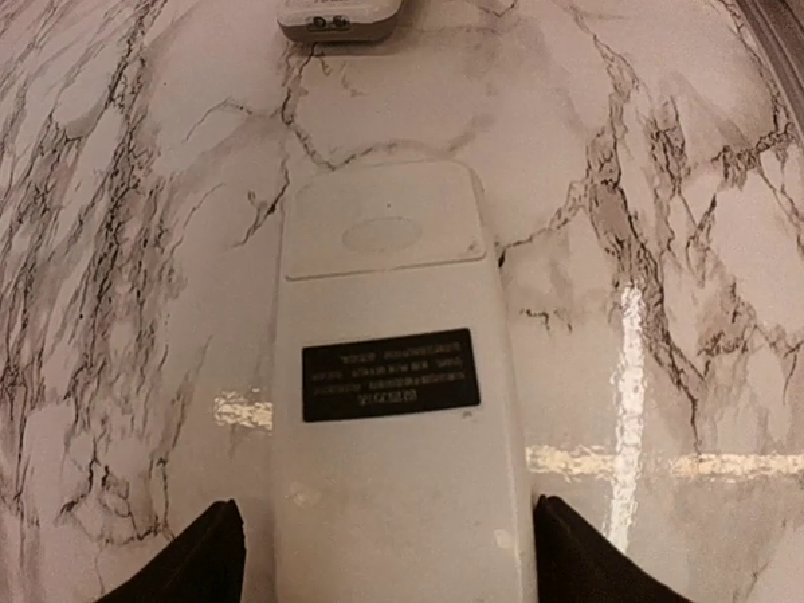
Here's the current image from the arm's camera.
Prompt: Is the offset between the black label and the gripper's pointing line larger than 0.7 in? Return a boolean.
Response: true

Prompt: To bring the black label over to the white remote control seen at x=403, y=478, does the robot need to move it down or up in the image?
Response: down

